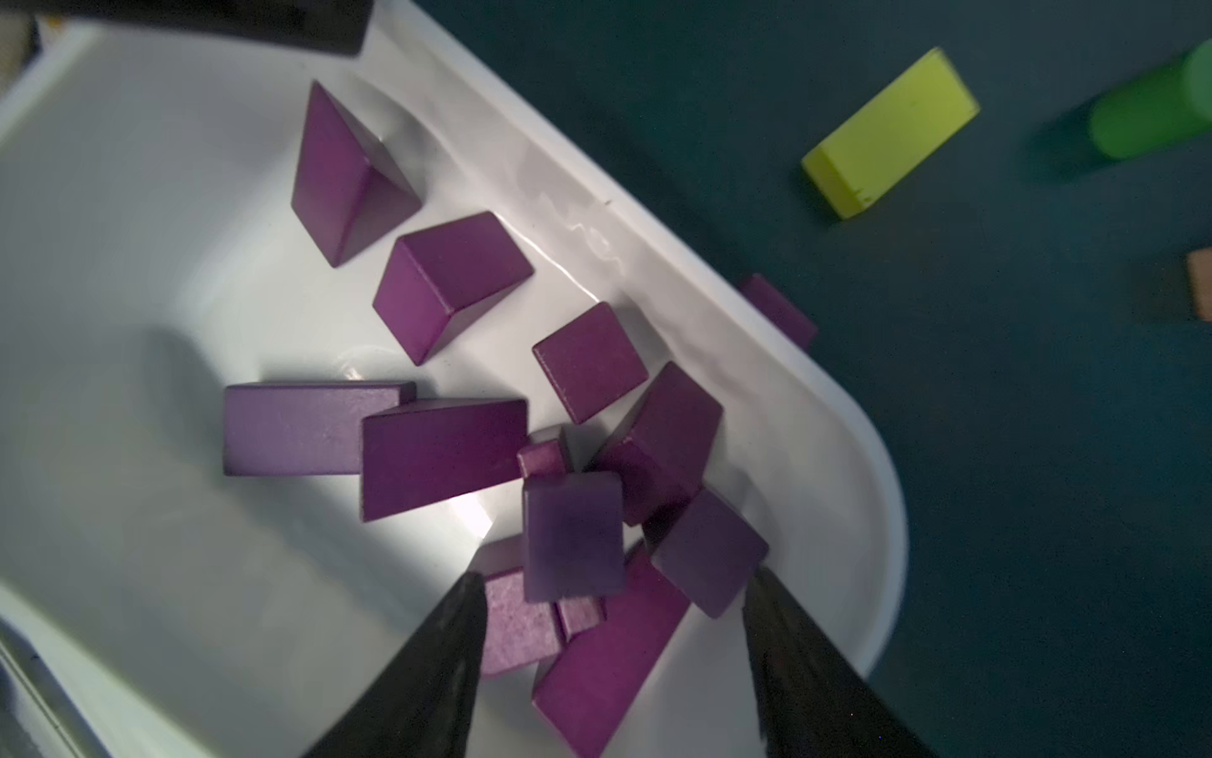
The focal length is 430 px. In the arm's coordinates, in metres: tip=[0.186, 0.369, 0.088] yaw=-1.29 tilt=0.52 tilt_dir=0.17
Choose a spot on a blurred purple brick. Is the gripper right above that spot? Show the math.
Blurred purple brick: at (572, 535)
Spot straight below the gripper: (600, 548)
Offset right in the picture ≈ -0.008 m
Offset up in the picture ≈ 0.003 m
Picture right, in the arm's axes = (cos(yaw), sin(yaw)) = (cos(-1.29), sin(-1.29)) = (0.277, -0.961)
Picture up, in the arm's axes = (-sin(yaw), cos(yaw)) = (0.961, 0.277)
Move = offset right · picture right + offset up · picture up = -0.008 · (0.277, -0.961) + 0.003 · (0.961, 0.277) = (0.001, 0.009) m
Target = tip + move = (0.186, 0.369) + (0.001, 0.009) = (0.187, 0.378) m
Distance to move = √(0.001² + 0.009²) = 0.009 m
Lined up (within 0.02 m)? 0.009 < 0.02, so yes
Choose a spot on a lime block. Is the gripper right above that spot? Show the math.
Lime block: at (891, 131)
Spot straight below the gripper: (600, 548)
Offset right in the picture ≈ 0.114 m
Offset up in the picture ≈ 0.138 m
Picture right, in the arm's axes = (cos(yaw), sin(yaw)) = (cos(-1.29), sin(-1.29)) = (0.277, -0.961)
Picture up, in the arm's axes = (-sin(yaw), cos(yaw)) = (0.961, 0.277)
Move = offset right · picture right + offset up · picture up = 0.114 · (0.277, -0.961) + 0.138 · (0.961, 0.277) = (0.164, -0.071) m
Target = tip + move = (0.186, 0.369) + (0.164, -0.071) = (0.350, 0.298) m
Distance to move = √(0.164² + (-0.071)²) = 0.179 m
Lined up (within 0.02 m)? 0.179 ≥ 0.02, so no
